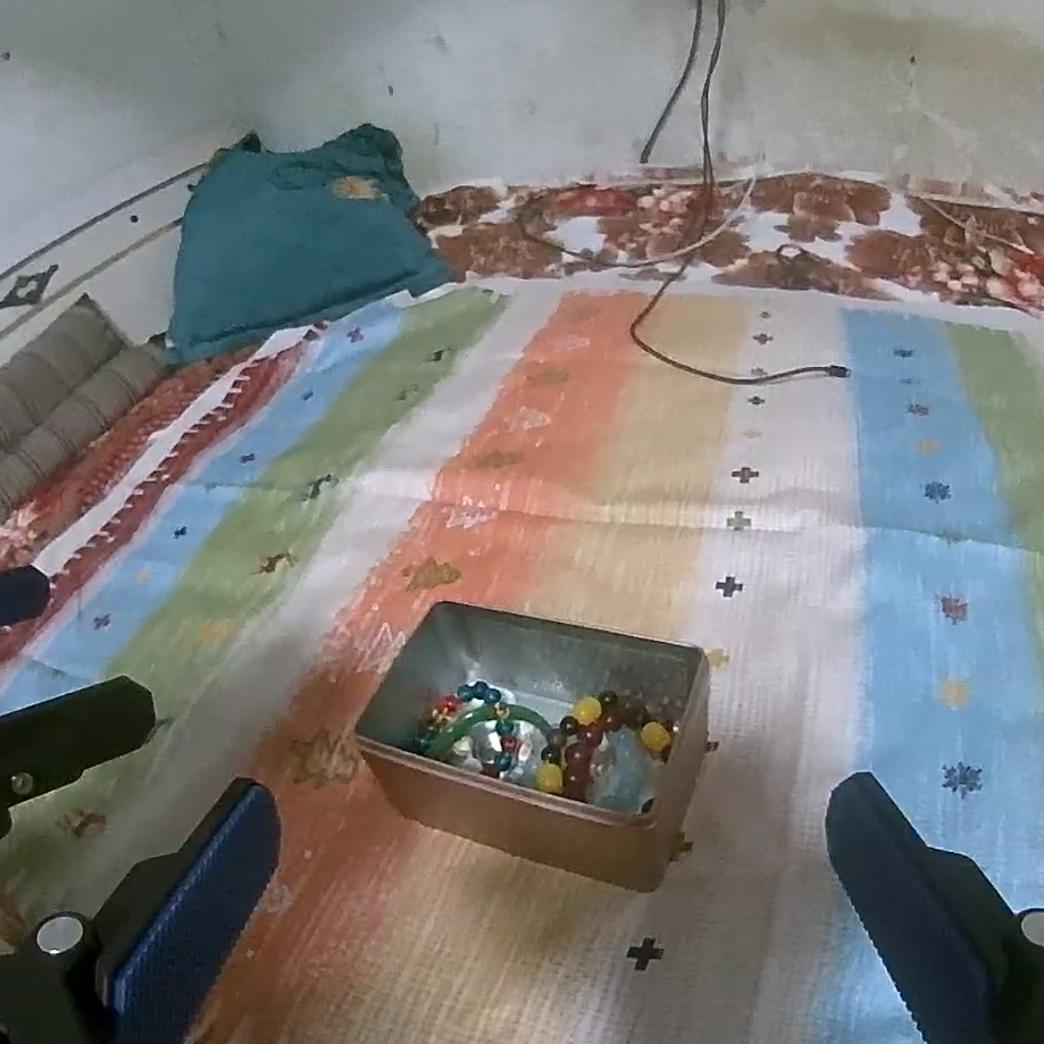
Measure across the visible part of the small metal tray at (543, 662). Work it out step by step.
Actual size ≈ 10.8 cm
Edges: (498, 847), (564, 624)
Size in the image = √((564 - 498)² + (847 - 624)²) = 233 px
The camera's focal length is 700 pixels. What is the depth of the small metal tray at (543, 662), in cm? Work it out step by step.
Depth = focal length · actual size / size in the image = 700 · 10.8 / 233 = 32.4 cm
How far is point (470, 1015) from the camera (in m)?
0.248
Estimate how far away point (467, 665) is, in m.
0.370
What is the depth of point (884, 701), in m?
0.336
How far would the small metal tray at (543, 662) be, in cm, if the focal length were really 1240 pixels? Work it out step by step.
Depth = focal length · actual size / size in the image = 1240 · 10.8 / 233 = 57.5 cm
